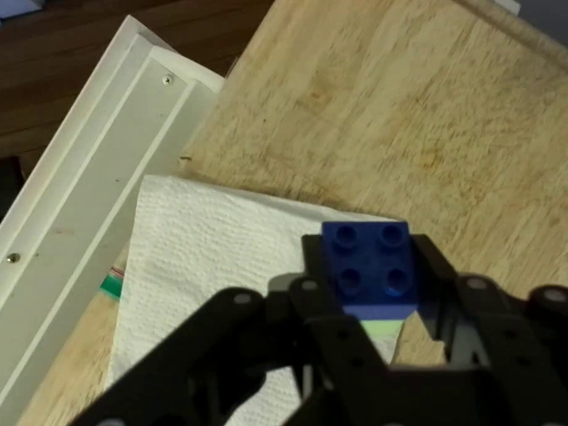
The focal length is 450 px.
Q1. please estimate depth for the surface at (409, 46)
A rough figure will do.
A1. Approximately 11 in.

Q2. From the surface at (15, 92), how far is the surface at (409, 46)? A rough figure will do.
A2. Approximately 42 in.

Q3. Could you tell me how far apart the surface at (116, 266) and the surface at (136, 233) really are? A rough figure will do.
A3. Approximately 1 in.

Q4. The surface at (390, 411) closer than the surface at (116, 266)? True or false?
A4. True.

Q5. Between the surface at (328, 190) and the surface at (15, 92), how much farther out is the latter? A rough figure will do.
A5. Approximately 31 in.

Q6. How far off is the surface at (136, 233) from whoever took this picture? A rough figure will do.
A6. Approximately 11 in.

